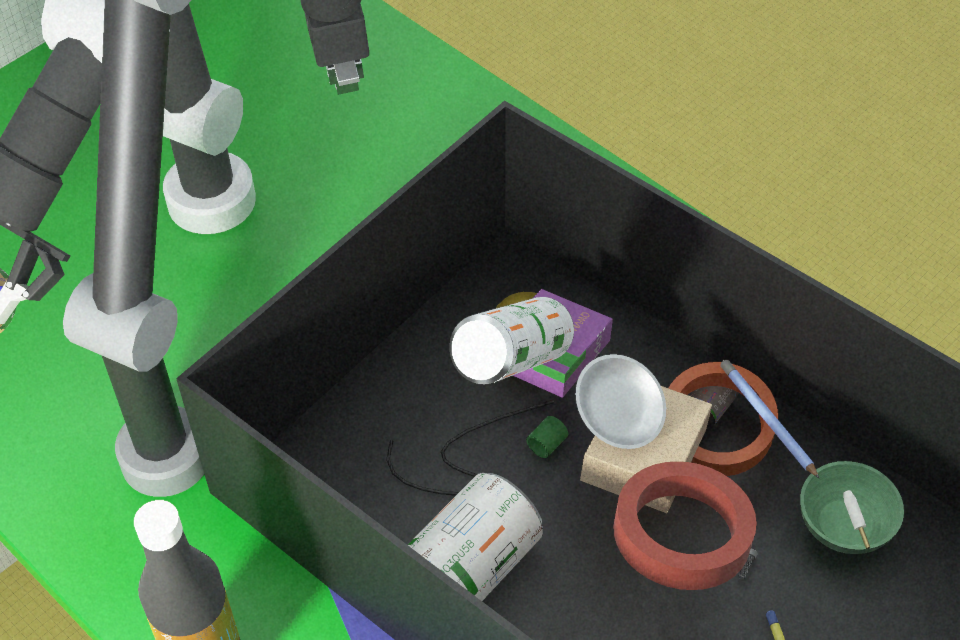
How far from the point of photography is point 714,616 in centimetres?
123.5

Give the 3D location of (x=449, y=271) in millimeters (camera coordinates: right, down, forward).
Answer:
(-29, -46, 1446)

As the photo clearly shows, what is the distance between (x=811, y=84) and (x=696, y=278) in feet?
5.067

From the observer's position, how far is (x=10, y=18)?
1.625 metres

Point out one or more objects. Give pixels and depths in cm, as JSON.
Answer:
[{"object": "can", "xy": [511, 339], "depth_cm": 113.4}, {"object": "cap", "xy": [547, 436], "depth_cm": 131.6}]

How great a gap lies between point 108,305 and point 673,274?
498 mm

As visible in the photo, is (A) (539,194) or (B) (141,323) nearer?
(B) (141,323)

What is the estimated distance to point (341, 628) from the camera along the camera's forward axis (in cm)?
123.7

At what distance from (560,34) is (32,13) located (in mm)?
1390

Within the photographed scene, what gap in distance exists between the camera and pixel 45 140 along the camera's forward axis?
117.2 centimetres

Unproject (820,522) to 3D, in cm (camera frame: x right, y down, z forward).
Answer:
(28.7, 17.1, 128.3)

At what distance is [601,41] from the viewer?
284.8 centimetres

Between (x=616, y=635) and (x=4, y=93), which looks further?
(x=4, y=93)

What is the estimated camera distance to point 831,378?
1.294 metres

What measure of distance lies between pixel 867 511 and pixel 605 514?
221mm

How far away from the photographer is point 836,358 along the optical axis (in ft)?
4.173

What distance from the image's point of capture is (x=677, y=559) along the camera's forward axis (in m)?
1.114

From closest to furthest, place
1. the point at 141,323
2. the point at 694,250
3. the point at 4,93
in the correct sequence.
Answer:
the point at 141,323
the point at 694,250
the point at 4,93
